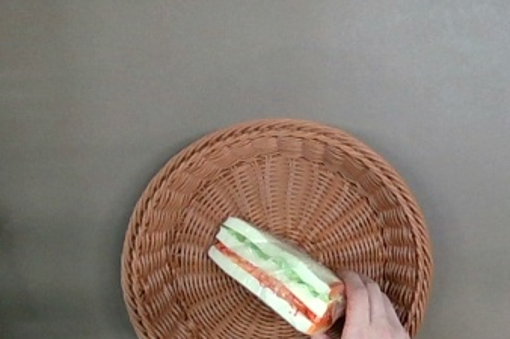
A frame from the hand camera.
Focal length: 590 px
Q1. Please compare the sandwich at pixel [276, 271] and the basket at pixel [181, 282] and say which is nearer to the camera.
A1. the sandwich

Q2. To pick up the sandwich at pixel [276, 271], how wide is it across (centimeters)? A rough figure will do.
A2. about 5cm

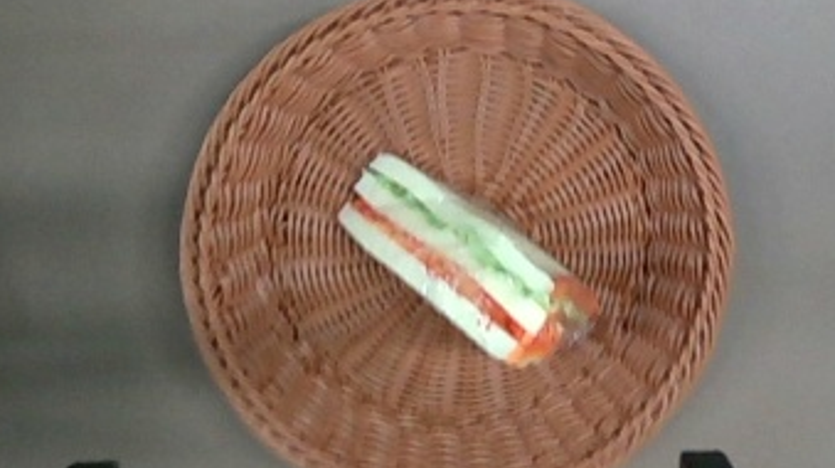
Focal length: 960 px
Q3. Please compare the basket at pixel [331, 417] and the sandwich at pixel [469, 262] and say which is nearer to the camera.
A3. the sandwich

